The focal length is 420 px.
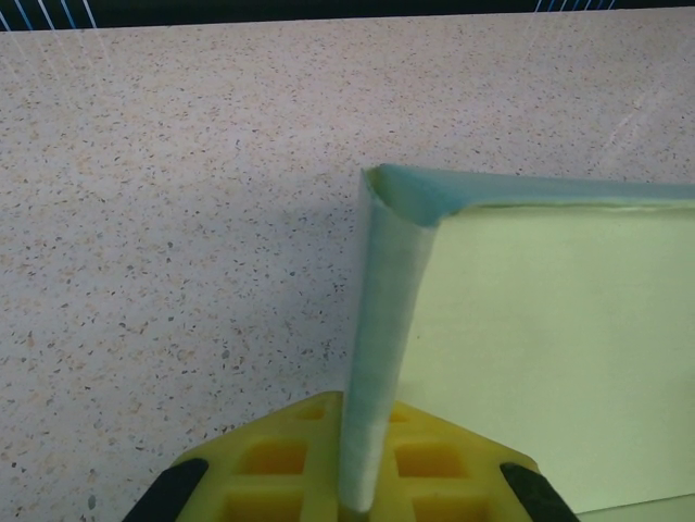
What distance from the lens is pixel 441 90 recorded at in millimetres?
388

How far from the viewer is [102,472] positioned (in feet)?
0.633

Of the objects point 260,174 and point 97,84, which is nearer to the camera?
point 260,174

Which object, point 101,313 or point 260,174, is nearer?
point 101,313

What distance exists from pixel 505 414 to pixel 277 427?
0.058 meters

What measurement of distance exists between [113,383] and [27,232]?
0.401 feet

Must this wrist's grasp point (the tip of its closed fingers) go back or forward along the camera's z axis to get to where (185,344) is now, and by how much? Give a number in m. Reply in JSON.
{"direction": "forward", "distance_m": 0.138}

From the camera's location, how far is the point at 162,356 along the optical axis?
0.742 feet

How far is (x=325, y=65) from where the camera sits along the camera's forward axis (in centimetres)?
39.3

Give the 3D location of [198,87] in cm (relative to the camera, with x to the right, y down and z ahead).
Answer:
(-12.7, -14.7, 35.8)

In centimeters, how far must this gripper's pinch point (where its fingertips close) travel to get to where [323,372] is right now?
14.0

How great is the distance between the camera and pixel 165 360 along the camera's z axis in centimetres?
22.5

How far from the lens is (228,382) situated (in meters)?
0.222

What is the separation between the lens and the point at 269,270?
26.3cm

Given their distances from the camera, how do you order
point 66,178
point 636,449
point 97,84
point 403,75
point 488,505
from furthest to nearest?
1. point 403,75
2. point 97,84
3. point 66,178
4. point 636,449
5. point 488,505

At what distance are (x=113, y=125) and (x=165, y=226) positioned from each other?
0.114m

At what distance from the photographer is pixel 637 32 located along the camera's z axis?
49.4 centimetres

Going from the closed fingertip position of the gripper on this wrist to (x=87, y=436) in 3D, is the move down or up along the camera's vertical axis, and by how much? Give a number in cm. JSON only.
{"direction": "down", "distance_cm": 5.0}

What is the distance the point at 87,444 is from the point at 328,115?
28.0 centimetres

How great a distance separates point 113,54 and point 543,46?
17.01 inches

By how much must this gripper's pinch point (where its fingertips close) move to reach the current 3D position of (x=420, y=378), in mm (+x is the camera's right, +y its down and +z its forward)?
(15, -8, 1)

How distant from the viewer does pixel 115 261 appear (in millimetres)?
256

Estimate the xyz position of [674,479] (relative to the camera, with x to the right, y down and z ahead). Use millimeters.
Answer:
(95, 64, 122)

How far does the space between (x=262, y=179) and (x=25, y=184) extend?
0.158 meters

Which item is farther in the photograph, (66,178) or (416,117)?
(416,117)

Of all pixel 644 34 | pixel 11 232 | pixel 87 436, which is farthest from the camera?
pixel 644 34

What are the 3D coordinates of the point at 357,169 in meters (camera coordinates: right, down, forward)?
(0.008, -0.069, 0.320)
